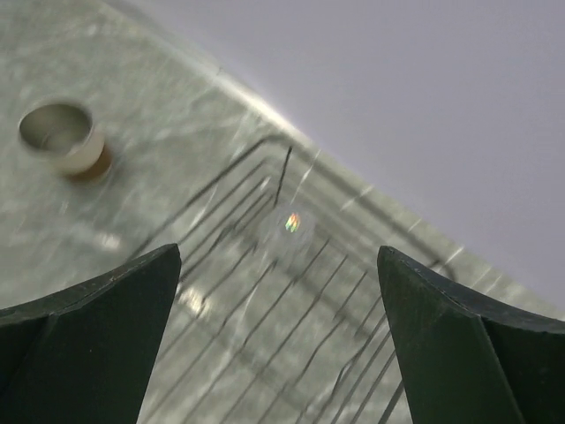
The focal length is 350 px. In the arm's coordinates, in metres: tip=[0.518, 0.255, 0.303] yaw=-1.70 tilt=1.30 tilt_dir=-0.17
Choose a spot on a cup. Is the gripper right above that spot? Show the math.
Cup: at (57, 132)
Going straight down, the gripper lands at: (254, 325)
Error right in the picture ≈ -0.250 m
Error up in the picture ≈ 0.212 m
Picture right, in the arm's axes = (cos(yaw), sin(yaw)) = (cos(-1.70), sin(-1.70)) = (-0.129, -0.992)
Picture up, in the arm's axes = (-sin(yaw), cos(yaw)) = (0.992, -0.129)
Move = error right × picture right + error up × picture up = -0.250 × (-0.129, -0.992) + 0.212 × (0.992, -0.129) = (0.243, 0.221) m
Target = tip + move = (0.518, 0.255) + (0.243, 0.221) = (0.761, 0.476) m
Length of the move = √(0.243² + 0.221²) = 0.328 m
Lined up (within 0.02 m)? 0.328 ≥ 0.02, so no
